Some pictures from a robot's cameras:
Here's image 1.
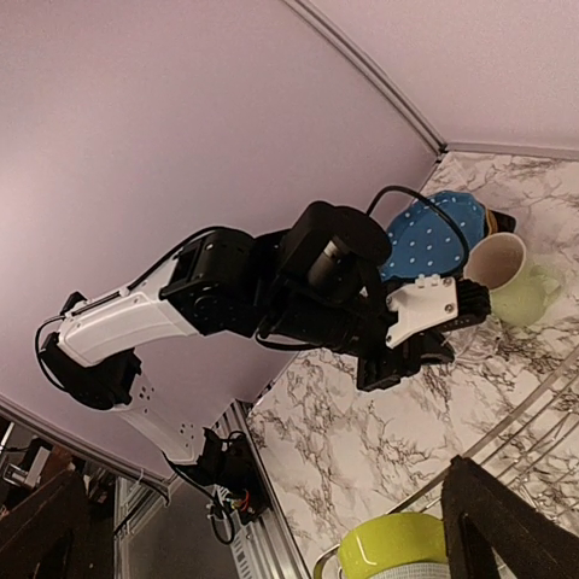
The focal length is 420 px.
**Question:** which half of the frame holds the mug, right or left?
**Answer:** Right.

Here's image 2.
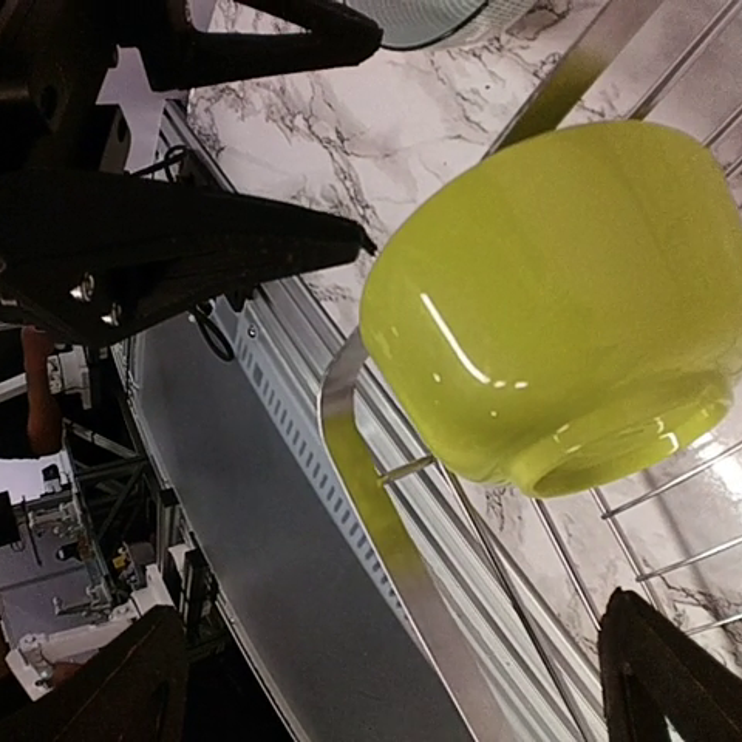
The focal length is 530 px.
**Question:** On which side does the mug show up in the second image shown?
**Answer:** Right.

